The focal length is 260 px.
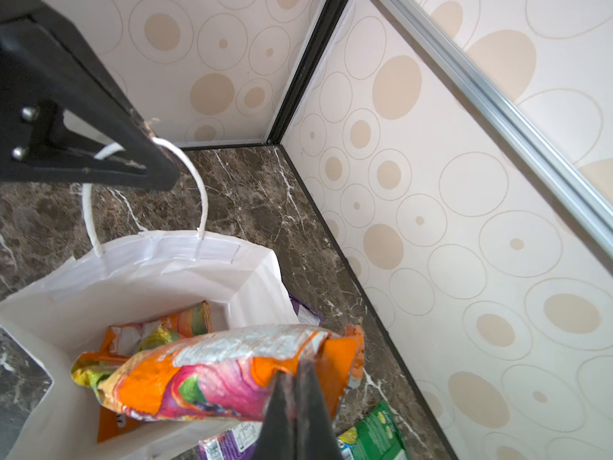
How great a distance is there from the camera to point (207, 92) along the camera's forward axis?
1.880 ft

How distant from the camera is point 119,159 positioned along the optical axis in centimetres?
13.8

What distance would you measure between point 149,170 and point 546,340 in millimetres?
584

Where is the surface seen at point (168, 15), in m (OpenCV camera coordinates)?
(-0.234, -0.337, 0.420)

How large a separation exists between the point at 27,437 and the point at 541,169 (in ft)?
1.803

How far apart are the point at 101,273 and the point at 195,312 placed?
19.1 cm

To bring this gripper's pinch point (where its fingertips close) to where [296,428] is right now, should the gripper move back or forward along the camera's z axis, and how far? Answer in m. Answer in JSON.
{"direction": "back", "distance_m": 0.028}

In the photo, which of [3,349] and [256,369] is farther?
[3,349]

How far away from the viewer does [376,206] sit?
0.608m

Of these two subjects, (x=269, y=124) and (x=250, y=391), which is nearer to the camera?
(x=250, y=391)

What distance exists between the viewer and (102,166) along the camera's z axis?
131mm

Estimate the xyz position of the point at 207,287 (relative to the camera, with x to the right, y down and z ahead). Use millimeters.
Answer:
(-136, 73, 347)

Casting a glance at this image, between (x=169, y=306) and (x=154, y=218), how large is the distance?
208 millimetres

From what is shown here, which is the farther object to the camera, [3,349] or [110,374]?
[3,349]

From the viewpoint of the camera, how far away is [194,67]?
512 millimetres

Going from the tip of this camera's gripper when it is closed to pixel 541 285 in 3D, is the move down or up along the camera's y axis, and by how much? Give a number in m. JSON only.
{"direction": "down", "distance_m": 0.031}

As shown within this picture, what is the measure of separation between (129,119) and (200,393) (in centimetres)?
12.3

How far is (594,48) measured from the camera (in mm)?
324

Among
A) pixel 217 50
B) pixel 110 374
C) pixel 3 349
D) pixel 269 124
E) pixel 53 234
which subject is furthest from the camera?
pixel 269 124

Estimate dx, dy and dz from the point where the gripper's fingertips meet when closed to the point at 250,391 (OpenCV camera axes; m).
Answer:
(-0.016, 0.007, 0.002)

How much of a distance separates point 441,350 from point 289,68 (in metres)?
0.705

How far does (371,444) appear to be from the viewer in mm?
456

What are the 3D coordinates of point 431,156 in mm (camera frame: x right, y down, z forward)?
(233, -130, 492)

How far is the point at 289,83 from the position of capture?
675mm

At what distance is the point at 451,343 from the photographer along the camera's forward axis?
54.7 centimetres

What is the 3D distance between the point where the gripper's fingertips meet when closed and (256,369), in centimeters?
1.4

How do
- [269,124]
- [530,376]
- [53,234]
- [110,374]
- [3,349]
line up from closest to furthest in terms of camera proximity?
[110,374] < [3,349] < [53,234] < [530,376] < [269,124]
